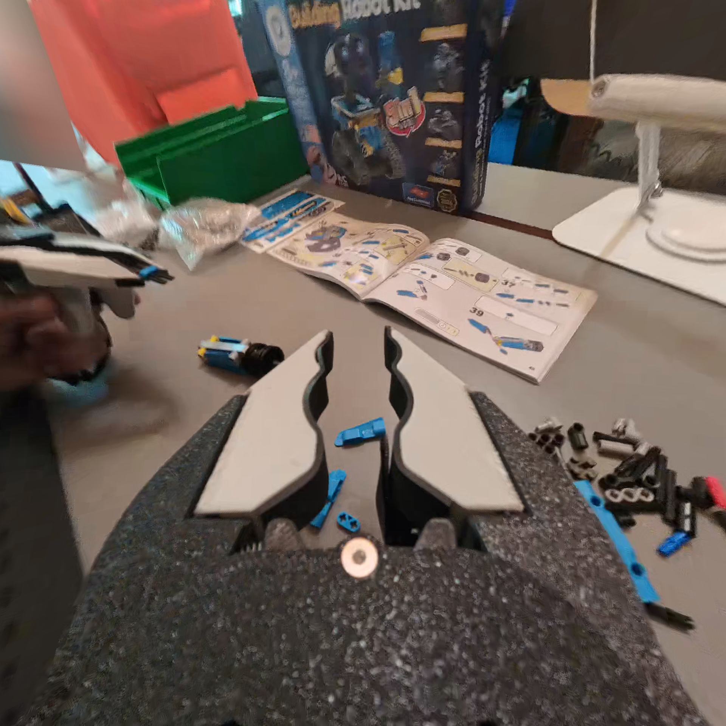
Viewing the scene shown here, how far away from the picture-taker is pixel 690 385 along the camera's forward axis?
21.4 centimetres

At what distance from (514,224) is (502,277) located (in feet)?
0.387

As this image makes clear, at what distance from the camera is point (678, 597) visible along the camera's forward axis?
14.7cm

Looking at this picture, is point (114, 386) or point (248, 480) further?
point (114, 386)

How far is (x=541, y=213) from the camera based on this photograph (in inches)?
15.23

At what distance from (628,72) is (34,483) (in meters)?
0.534

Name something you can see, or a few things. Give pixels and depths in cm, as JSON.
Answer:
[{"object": "open instruction booklet", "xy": [432, 290], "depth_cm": 30.3}, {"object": "kit box", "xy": [385, 102], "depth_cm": 36.8}, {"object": "black wheel", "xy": [262, 358], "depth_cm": 25.1}]

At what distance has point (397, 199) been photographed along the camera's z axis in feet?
1.516

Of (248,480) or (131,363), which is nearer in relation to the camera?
(248,480)

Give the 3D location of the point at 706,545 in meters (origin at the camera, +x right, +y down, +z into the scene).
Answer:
(0.177, 0.094, 0.157)

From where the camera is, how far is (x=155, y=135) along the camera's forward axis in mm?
553

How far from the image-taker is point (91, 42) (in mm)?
483

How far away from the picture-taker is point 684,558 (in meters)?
0.155

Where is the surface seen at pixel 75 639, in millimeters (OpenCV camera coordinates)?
(-43, 42, 46)

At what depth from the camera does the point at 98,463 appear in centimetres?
24.4

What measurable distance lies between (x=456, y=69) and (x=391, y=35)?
0.082m

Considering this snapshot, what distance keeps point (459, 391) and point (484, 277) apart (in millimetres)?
255

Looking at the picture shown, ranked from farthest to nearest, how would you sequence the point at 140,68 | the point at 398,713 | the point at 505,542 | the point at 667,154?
1. the point at 667,154
2. the point at 140,68
3. the point at 505,542
4. the point at 398,713
